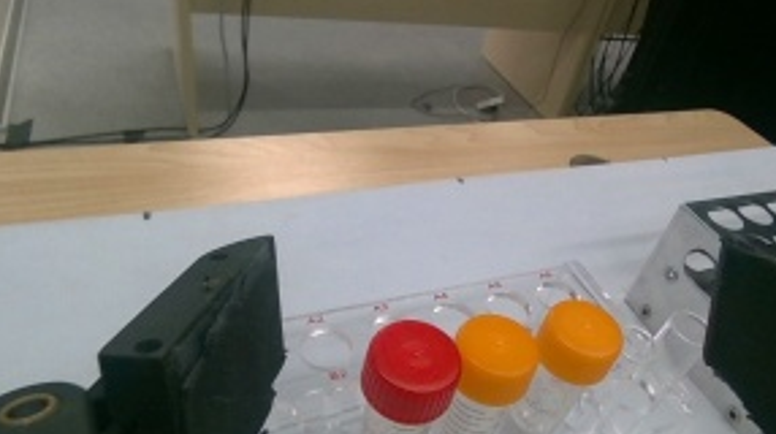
(1) Would the red cap located at <411, 367> make it through a 0.34 in-wide passage?
Solution: Nope
(2) I want to know how far the red cap located at <411, 367> is from the camera.
Solution: Somewhere near 4.8 in.
(3) Estimate how far from the lens the orange cap located at <495, 340> is.
Solution: Somewhere near 5.5 in.
